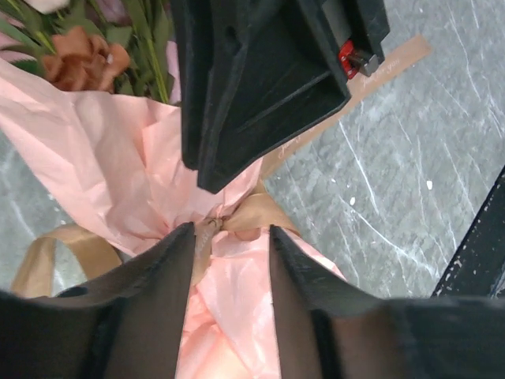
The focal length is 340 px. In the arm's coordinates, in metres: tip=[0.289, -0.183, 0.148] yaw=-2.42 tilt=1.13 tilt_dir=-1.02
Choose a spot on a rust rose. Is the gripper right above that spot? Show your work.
Rust rose: pixel (87, 63)
Where the gripper would land: (183, 246)
Offset right in the picture ≈ -0.073 m
Offset up in the picture ≈ 0.099 m
Picture right, in the arm's axes = (cos(yaw), sin(yaw)) = (cos(-2.42), sin(-2.42)) = (-0.751, -0.661)
Picture up, in the arm's axes = (-sin(yaw), cos(yaw)) = (0.661, -0.751)
Move = offset right × picture right + offset up × picture up = -0.073 × (-0.751, -0.661) + 0.099 × (0.661, -0.751) = (0.120, -0.026) m
Goal = tip + move = (0.289, -0.183) + (0.120, -0.026) = (0.409, -0.209) m
Distance to move = √(0.120² + (-0.026)²) = 0.123 m
Lined up (within 0.02 m)? 0.123 ≥ 0.02, so no
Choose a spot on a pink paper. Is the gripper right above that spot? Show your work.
Pink paper: pixel (96, 140)
Where the gripper would land: (183, 246)
Offset right in the picture ≈ -0.066 m
Offset up in the picture ≈ 0.062 m
Picture right, in the arm's axes = (cos(yaw), sin(yaw)) = (cos(-2.42), sin(-2.42)) = (-0.751, -0.661)
Picture up, in the arm's axes = (-sin(yaw), cos(yaw)) = (0.661, -0.751)
Move = offset right × picture right + offset up × picture up = -0.066 × (-0.751, -0.661) + 0.062 × (0.661, -0.751) = (0.091, -0.003) m
Goal = tip + move = (0.289, -0.183) + (0.091, -0.003) = (0.380, -0.186) m
Distance to move = √(0.091² + (-0.003)²) = 0.091 m
Lined up (within 0.02 m)? 0.091 ≥ 0.02, so no
